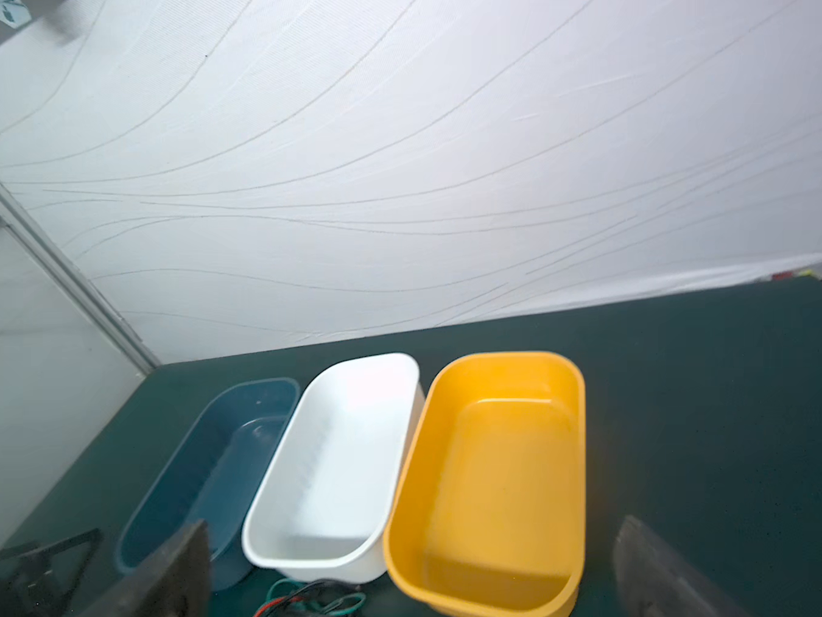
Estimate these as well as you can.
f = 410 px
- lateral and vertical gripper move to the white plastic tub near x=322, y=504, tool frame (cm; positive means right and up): (-10, -32)
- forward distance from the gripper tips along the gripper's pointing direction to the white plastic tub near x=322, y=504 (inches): 11
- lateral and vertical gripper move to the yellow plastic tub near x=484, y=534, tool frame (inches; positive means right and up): (+3, -10)
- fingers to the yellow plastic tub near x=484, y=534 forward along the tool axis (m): 0.20
